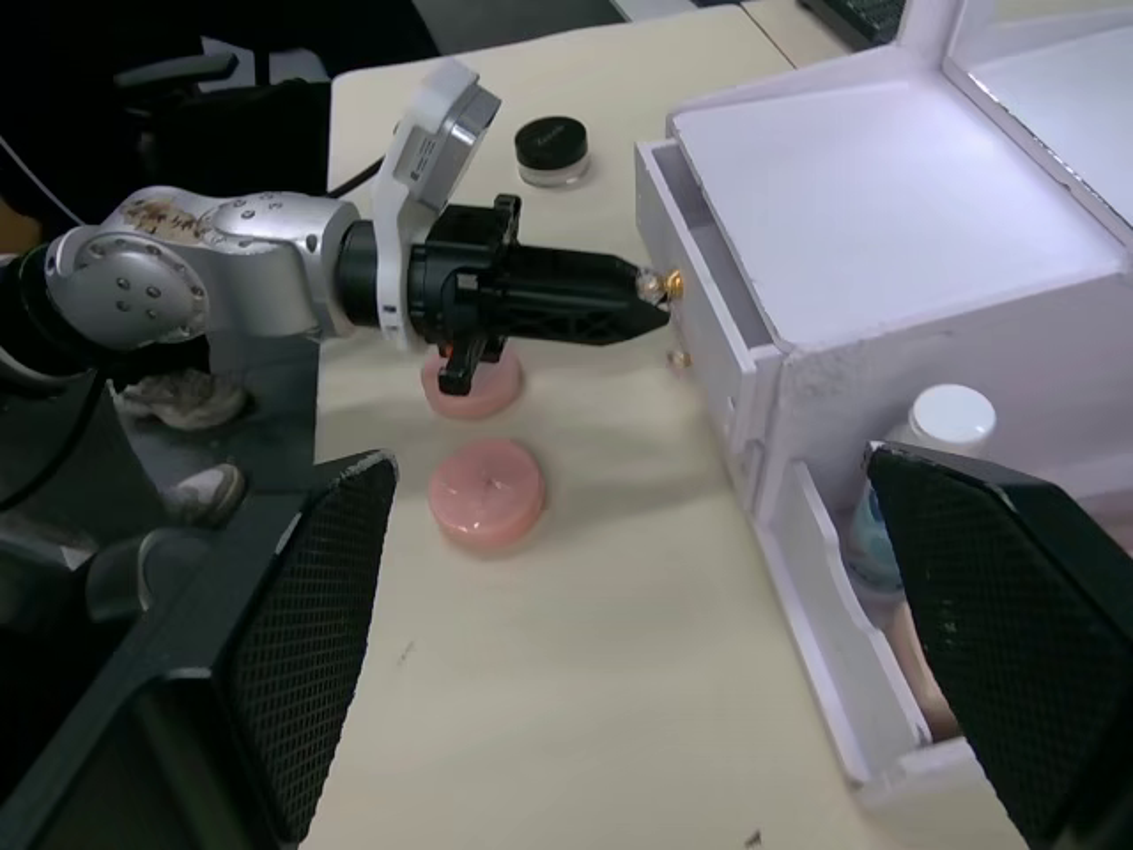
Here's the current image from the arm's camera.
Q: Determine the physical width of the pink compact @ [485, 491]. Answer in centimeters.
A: 5.2 centimeters
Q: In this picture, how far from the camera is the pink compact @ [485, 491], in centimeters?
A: 32.6 centimeters
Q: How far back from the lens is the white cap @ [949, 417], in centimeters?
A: 19.9 centimeters
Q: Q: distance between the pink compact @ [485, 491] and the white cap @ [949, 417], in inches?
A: 7.8 inches
